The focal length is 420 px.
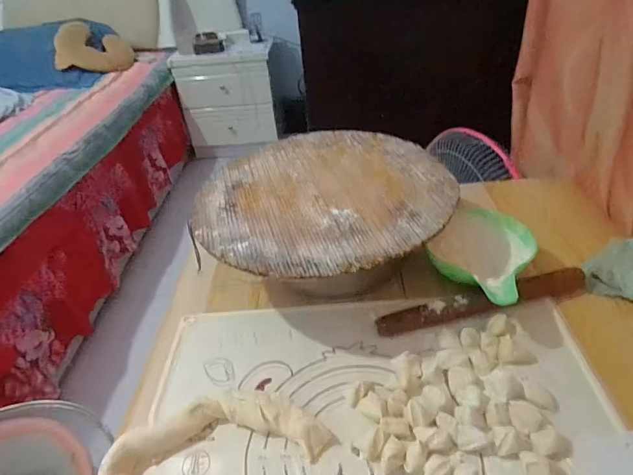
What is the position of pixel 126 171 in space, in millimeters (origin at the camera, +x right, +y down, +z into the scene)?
(-667, -231, 1464)

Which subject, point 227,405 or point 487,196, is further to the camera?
point 487,196

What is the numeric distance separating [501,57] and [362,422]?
2.752ft

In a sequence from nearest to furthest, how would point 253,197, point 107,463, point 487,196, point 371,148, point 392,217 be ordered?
point 107,463, point 392,217, point 253,197, point 371,148, point 487,196

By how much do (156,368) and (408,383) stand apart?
0.31 metres

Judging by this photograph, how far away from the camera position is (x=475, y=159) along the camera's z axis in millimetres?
916

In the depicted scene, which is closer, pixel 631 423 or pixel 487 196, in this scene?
pixel 631 423

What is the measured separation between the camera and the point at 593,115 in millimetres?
670

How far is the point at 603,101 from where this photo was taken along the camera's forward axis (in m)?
0.64

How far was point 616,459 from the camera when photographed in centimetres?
39.5

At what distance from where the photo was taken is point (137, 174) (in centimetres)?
155.1

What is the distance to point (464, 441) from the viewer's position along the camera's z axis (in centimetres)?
41.7

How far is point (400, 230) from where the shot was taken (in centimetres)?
49.7

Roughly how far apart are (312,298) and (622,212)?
0.49 m

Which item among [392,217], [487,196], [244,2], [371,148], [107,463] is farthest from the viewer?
[244,2]

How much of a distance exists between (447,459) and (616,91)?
565 millimetres

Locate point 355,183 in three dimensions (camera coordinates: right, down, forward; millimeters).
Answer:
(56, -77, 594)

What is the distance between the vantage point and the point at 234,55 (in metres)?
1.91

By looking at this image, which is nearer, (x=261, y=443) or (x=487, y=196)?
(x=261, y=443)

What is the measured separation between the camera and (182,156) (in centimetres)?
207.4

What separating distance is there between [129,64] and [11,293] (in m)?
1.21

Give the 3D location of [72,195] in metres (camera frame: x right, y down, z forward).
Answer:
(-0.716, -0.123, 1.225)

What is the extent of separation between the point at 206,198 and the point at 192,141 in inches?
63.61
